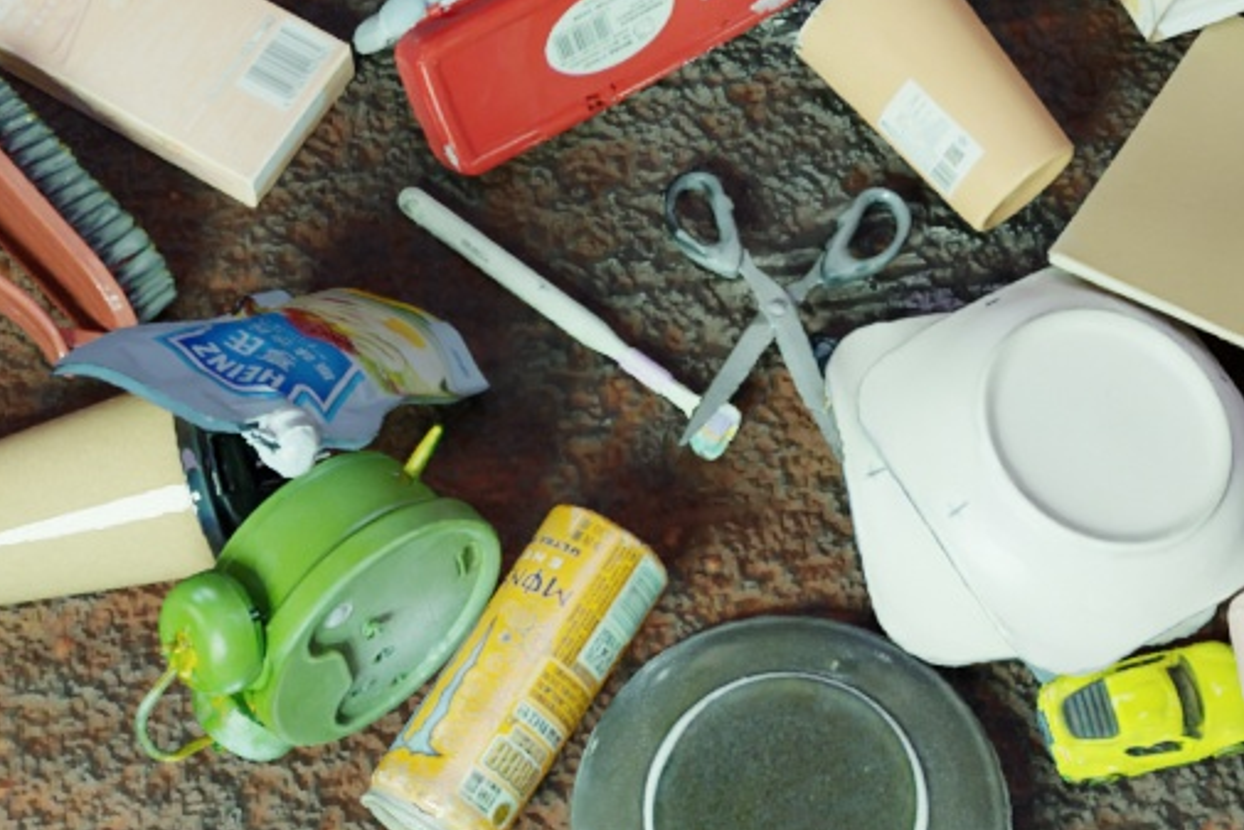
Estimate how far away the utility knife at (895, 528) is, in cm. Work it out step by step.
Edges: (870, 325), (950, 666)
Real size across the line of sight ≈ 15.2 cm
Size in pixels = √((950 - 870)² + (666 - 325)²) = 350 px
Focal length ≈ 2260 px
Depth = focal length × real size / size in pixels = 2260 × 15.2 / 350 = 98.1 cm
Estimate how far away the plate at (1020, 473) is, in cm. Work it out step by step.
Edges: (841, 468), (1243, 468)
Real size across the line of sight ≈ 18.2 cm
Size in pixels = 1243 - 841 = 402 px
Depth = focal length × real size / size in pixels = 2260 × 18.2 / 402 = 102.3 cm
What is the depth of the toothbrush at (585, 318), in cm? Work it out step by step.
Edges: (400, 208), (731, 440)
Real size across the line of sight ≈ 18.0 cm
Size in pixels = √((731 - 400)² + (440 - 208)²) = 404 px
Depth = focal length × real size / size in pixels = 2260 × 18.0 / 404 = 100.7 cm
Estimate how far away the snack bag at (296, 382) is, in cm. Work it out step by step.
Edges: (58, 360), (485, 387)
Real size across the line of sight ≈ 17.1 cm
Size in pixels = √((485 - 58)² + (387 - 360)²) = 428 px
Depth = focal length × real size / size in pixels = 2260 × 17.1 / 428 = 90.3 cm
